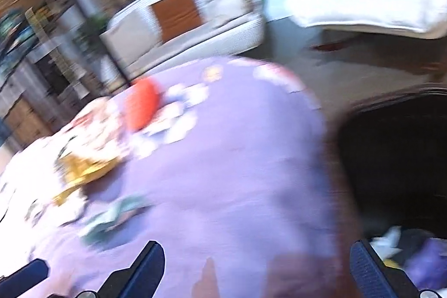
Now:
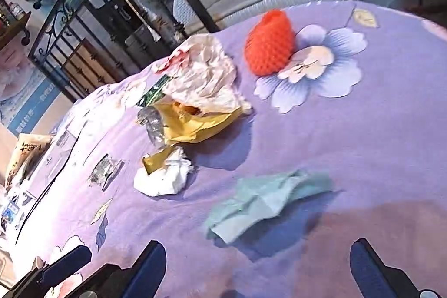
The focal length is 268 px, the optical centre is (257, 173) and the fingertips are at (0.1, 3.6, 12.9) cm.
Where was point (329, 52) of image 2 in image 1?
[181, 106]
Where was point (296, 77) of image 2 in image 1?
[156, 129]
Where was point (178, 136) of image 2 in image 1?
[75, 179]
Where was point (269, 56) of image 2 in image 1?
[136, 116]
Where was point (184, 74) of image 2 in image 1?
[85, 132]
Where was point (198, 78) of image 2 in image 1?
[93, 135]
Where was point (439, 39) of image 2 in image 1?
[261, 80]
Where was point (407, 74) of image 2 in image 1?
[224, 115]
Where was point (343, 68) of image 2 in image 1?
[186, 118]
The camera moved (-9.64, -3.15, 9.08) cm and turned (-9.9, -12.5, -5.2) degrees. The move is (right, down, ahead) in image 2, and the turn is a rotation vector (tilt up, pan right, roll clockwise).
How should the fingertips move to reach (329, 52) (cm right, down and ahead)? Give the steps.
Match in image 1: (181, 106)
Lens distortion: too large to triangulate
Estimated depth ≈ 26.1 cm
Right of the camera ≈ 7.8 cm
Down from the camera ≈ -13.1 cm
From the fingertips = (right, down, depth) - fingertips = (7.8, -13.1, 26.1) - (0.1, 3.6, 12.9) = (7.7, -16.7, 13.2) cm
Between the fingers? no
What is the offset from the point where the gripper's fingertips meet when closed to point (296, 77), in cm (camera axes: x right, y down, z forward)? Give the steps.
Match in image 1: (156, 129)
Lens distortion: too large to triangulate
Estimated depth ≈ 27.1 cm
Right of the camera ≈ 4.2 cm
Down from the camera ≈ -10.3 cm
From the fingertips = (right, down, depth) - fingertips = (4.2, -10.3, 27.1) - (0.1, 3.6, 12.9) = (4.1, -13.9, 14.2) cm
Between the fingers? no
